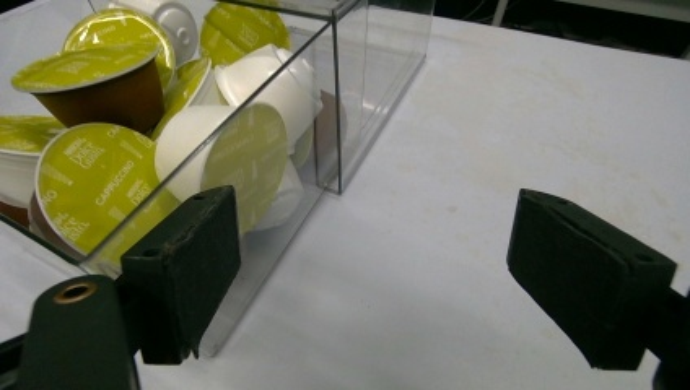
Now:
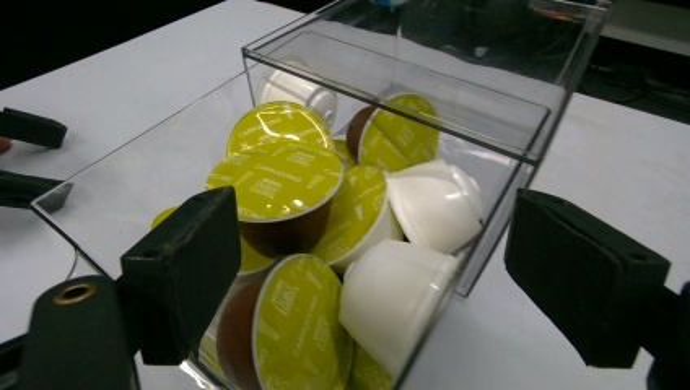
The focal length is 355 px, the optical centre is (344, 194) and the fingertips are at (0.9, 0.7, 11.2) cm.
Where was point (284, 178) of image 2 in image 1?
[94, 59]
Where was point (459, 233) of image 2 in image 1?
[293, 108]
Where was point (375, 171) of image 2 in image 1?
[205, 61]
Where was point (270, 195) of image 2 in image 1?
[74, 72]
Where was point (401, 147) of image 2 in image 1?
[245, 47]
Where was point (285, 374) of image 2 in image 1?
[83, 217]
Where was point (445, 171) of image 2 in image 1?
[269, 50]
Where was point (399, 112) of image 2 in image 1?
[229, 0]
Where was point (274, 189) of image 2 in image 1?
[80, 67]
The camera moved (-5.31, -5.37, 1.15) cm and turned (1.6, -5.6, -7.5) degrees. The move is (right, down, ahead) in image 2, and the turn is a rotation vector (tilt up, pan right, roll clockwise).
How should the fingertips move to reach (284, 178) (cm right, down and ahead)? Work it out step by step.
In image 1: (94, 59)
Lens distortion: small
Without the rotation = (94, 59) rotated by (-1.6, 5.6, 7.5) degrees = (162, 51)
Disparity in y = 51 - 178 = -127 px
Pixels from centre = 51 - 194 = -143 px
Depth = (focal length * move down - pixels from centre * move ahead) / disparity = (355 * (-5.37) - (-143) * 1.15) / (-127) = (-1906.35 - (-164.45)) / (-127) = -1741.9 / (-127) = 13.7 cm
Right of the camera = (x - centre x) * depth / focal length = (284 - 344) * 13.7 / 355 = -2.3 cm
Down from the camera = (y - centre y) * depth / focal length = (178 - 194) * 13.7 / 355 = -0.6 cm
From the fingertips = (right, down, depth) - fingertips = (-2.3, -0.6, 13.7) - (0.9, 0.7, 11.2) = (-3.2, -1.3, 2.5) cm
Between the fingers? no
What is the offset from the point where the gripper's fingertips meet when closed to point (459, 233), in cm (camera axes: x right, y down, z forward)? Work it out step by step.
In image 1: (293, 108)
Lens distortion: small
Without the rotation = (293, 108) rotated by (-1.6, 5.6, 7.5) degrees = (339, 115)
Disparity in x = 339 - 459 = -120 px
Pixels from centre = 339 - 344 = -5 px
Depth = (focal length * move right - pixels from centre * move ahead) / disparity = (355 * (-5.31) - (-5) * 1.15) / (-120) = (-1885.05 - (-5.75)) / (-120) = -1879.3 / (-120) = 15.7 cm
Right of the camera = (x - centre x) * depth / focal length = (459 - 344) * 15.7 / 355 = 5.1 cm
Down from the camera = (y - centre y) * depth / focal length = (233 - 194) * 15.7 / 355 = 1.7 cm
From the fingertips = (right, down, depth) - fingertips = (5.1, 1.7, 15.7) - (0.9, 0.7, 11.2) = (4.2, 1.0, 4.5) cm
Between the fingers? no
